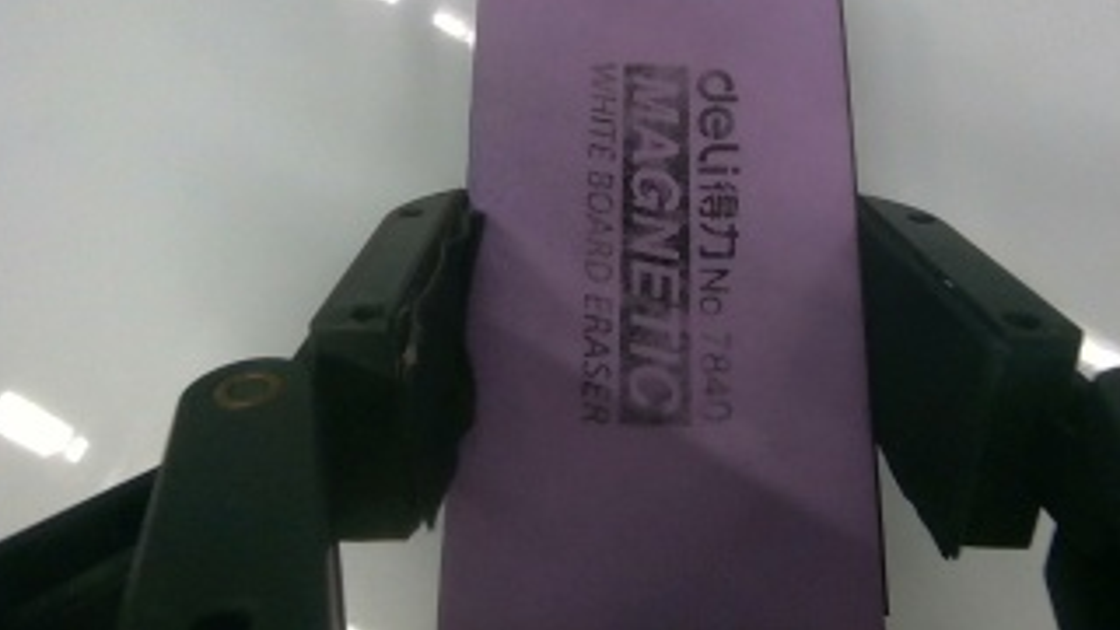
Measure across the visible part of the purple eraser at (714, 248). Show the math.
Actual span: about 4.2 cm
Edges: (481, 248), (855, 248)
Span in the image = 855 - 481 = 374 px
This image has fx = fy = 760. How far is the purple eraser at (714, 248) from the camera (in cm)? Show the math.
Distance from the camera = focal length * actual span / span in the image = 760 * 4.2 / 374 = 8.5 cm
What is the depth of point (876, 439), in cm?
8.2
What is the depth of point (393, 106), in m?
0.139
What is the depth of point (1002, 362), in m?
0.064
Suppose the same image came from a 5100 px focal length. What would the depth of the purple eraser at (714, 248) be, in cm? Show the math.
Distance from the camera = focal length * actual span / span in the image = 5100 * 4.2 / 374 = 57.3 cm
